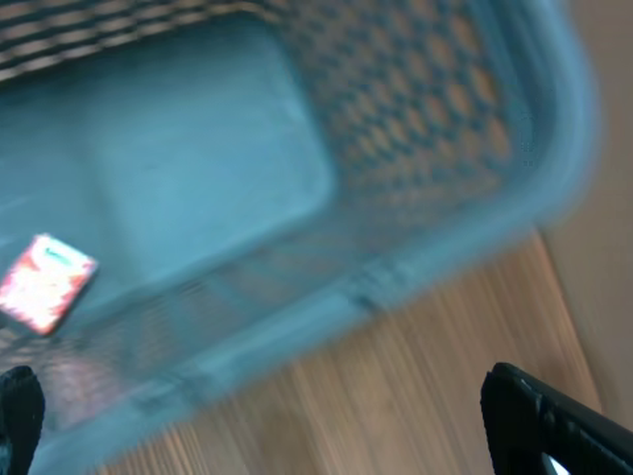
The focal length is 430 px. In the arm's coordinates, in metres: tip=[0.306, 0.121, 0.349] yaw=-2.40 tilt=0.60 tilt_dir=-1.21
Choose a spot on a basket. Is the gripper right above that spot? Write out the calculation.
Basket: at (285, 152)
Spot straight below the gripper: (185, 310)
Error right in the image ~ 0.104 m
Error up in the image ~ 0.155 m
Image right, in the arm's axes = (cos(yaw), sin(yaw)) = (cos(-2.40), sin(-2.40)) = (-0.737, -0.675)
Image up, in the arm's axes = (-sin(yaw), cos(yaw)) = (0.675, -0.737)
Move = error right * image right + error up * image up = 0.104 * (-0.737, -0.675) + 0.155 * (0.675, -0.737) = (0.028, -0.184) m
New position = tip + move = (0.306, 0.121) + (0.028, -0.184) = (0.334, -0.063) m
Distance to move = sqrt(0.028**2 + (-0.184)**2) = 0.186 m
Lined up (within 0.02 m)? 0.186 >= 0.02, so no
